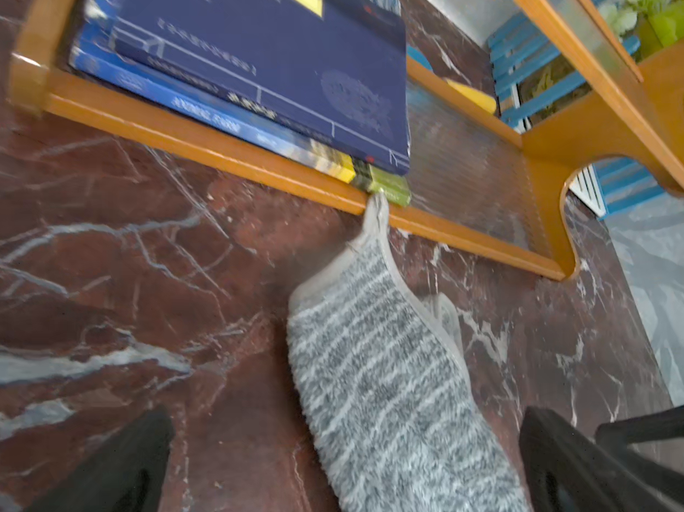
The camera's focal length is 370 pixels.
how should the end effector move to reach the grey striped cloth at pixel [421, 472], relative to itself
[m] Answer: Shift 0.041 m right, 0.113 m down and 0.055 m forward.
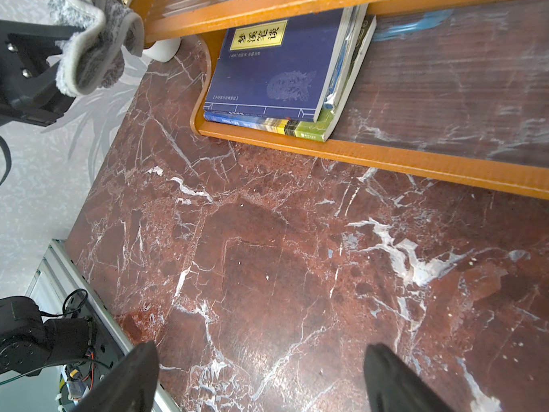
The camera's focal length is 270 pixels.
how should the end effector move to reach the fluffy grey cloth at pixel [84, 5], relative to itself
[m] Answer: Shift 0.150 m left, 0.122 m up and 0.209 m forward.
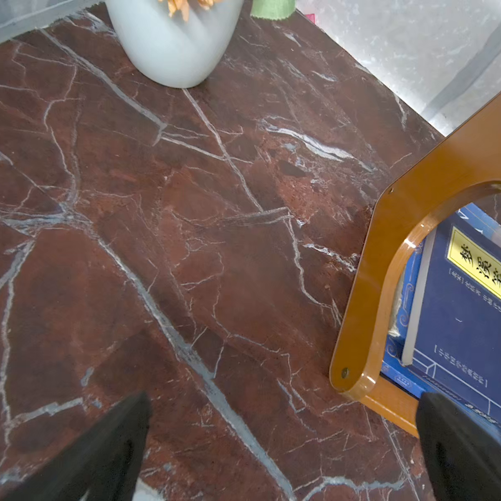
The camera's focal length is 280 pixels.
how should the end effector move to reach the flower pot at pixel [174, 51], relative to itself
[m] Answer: Shift 0.076 m left, 0.115 m up and 0.173 m forward.
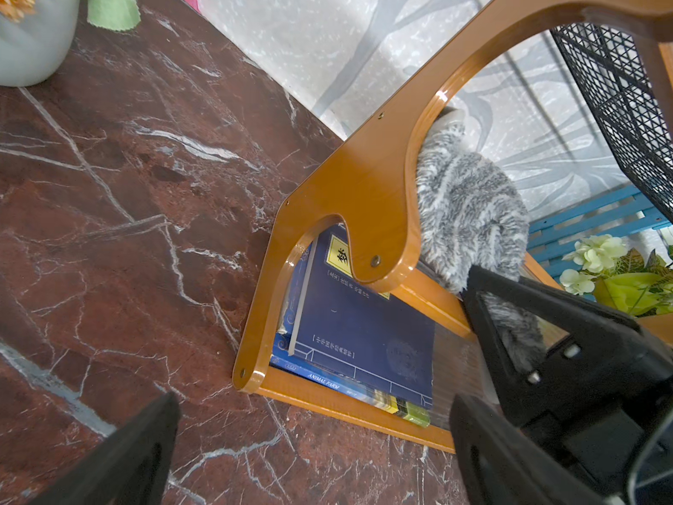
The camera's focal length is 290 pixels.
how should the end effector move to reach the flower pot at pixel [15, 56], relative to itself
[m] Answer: Shift 0.193 m left, 0.108 m up and 0.155 m forward.
